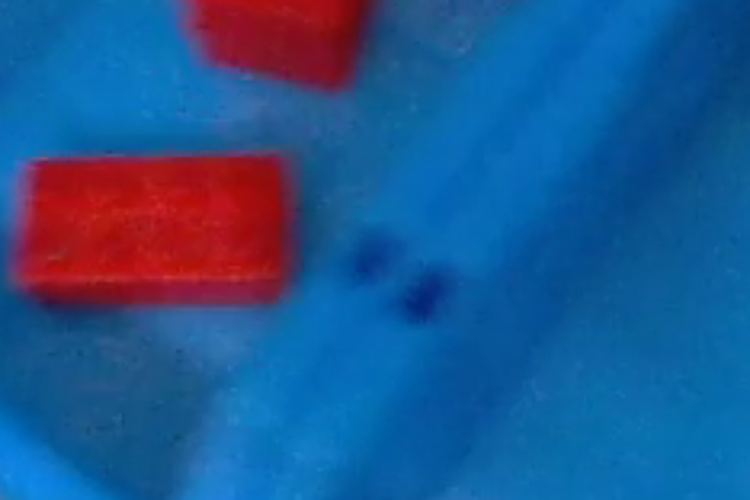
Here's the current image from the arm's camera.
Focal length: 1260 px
[request] If you covered the half of the photo that does show the red lego at (116, 229), which half would stay visible, right or left?
[reply] Right
[request] Would someone who claims the red lego at (116, 229) lies left of the image centre be mistaken?
[reply] No
